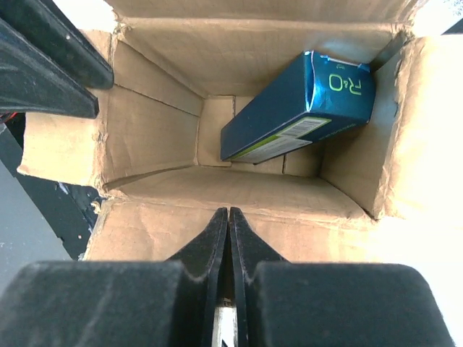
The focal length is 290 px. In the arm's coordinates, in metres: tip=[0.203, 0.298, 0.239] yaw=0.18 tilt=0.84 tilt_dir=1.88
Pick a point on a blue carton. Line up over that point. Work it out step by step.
Blue carton: at (322, 97)
Spot straight below the gripper: (235, 206)
Offset right in the image ≈ 0.052 m
Offset up in the image ≈ 0.067 m
Image right, in the arm's axes = (cos(yaw), sin(yaw)) = (cos(0.18), sin(0.18)) = (0.984, 0.179)
Image up, in the arm's axes = (-sin(yaw), cos(yaw)) = (-0.179, 0.984)
Move = offset right × image right + offset up × image up = 0.052 × (0.984, 0.179) + 0.067 × (-0.179, 0.984) = (0.039, 0.075) m
New position = tip + move = (0.203, 0.298) + (0.039, 0.075) = (0.242, 0.373) m
Length of the move = √(0.039² + 0.075²) = 0.085 m
Already lined up (within 0.02 m)? 0.085 ≥ 0.02, so no
